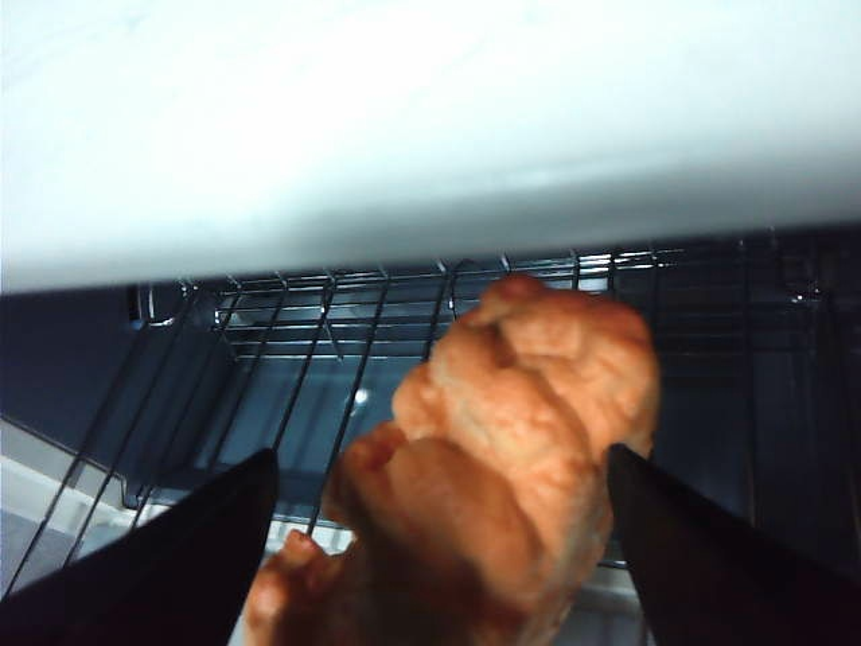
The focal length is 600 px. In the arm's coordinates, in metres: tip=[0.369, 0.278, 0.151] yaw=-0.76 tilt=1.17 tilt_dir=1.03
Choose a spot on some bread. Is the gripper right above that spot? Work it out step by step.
Bread: at (525, 431)
Spot straight below the gripper: (446, 466)
Error right in the image ≈ 0.019 m
Error up in the image ≈ -0.001 m
Image right, in the arm's axes = (cos(yaw), sin(yaw)) = (cos(-0.76), sin(-0.76)) = (0.725, -0.689)
Image up, in the arm's axes = (-sin(yaw), cos(yaw)) = (0.689, 0.725)
Move = error right * image right + error up * image up = 0.019 * (0.725, -0.689) + (-0.001) * (0.689, 0.725) = (0.013, -0.014) m
Target = tip + move = (0.369, 0.278) + (0.013, -0.014) = (0.382, 0.264) m
Length of the move = sqrt(0.013^2 + (-0.014)^2) = 0.019 m
Lined up (within 0.02 m)? 0.019 < 0.02, so yes
